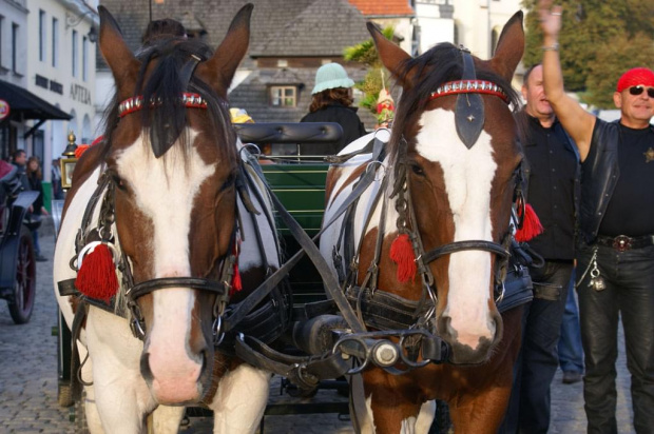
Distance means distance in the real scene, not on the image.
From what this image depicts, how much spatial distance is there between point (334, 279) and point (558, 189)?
223 centimetres

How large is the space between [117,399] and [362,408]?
1246 mm

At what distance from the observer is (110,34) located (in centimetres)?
356

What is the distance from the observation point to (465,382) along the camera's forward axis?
4.08m

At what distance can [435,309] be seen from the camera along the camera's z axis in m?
3.70

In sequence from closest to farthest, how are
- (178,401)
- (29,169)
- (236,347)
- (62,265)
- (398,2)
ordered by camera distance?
(178,401) → (236,347) → (62,265) → (29,169) → (398,2)

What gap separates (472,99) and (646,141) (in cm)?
195

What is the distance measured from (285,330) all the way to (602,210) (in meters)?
1.88

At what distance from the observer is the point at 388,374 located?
13.3 ft

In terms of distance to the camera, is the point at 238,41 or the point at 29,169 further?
the point at 29,169

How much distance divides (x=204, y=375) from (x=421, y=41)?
68833mm

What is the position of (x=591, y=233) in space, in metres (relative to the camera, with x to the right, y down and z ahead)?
(1.37, 0.08, 5.26)

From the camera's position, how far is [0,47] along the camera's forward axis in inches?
1251

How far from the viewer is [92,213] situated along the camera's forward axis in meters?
3.99

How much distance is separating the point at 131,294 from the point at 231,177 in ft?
1.64

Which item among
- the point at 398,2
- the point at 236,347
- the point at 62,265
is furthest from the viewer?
the point at 398,2

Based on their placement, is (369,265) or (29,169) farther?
(29,169)

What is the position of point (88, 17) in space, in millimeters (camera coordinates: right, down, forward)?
(-9822, -8217, 41750)

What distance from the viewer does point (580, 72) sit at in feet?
197

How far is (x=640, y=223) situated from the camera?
5.17 meters

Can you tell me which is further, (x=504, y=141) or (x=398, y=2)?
(x=398, y=2)

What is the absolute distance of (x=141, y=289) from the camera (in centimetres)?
316

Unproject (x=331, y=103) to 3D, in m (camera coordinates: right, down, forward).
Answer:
(0.03, -0.79, 7.07)
